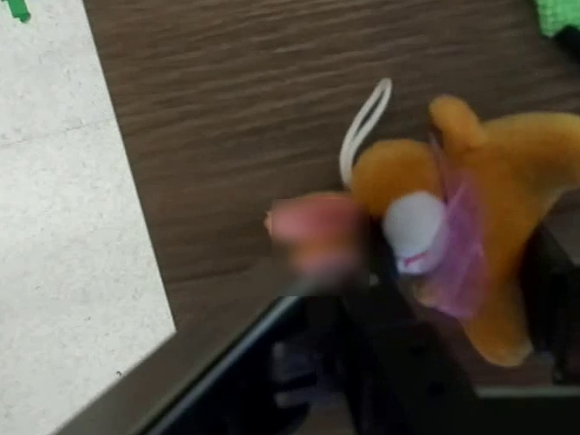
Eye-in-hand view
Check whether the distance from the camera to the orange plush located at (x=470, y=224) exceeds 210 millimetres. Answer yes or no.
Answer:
No.
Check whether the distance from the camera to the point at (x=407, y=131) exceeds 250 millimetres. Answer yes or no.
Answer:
No.
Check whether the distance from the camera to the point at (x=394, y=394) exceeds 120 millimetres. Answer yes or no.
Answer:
No.
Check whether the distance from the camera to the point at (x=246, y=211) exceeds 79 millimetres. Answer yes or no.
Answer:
Yes.
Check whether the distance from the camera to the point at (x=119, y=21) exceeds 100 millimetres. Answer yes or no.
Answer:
Yes.
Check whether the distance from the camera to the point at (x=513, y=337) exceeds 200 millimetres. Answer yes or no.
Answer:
No.
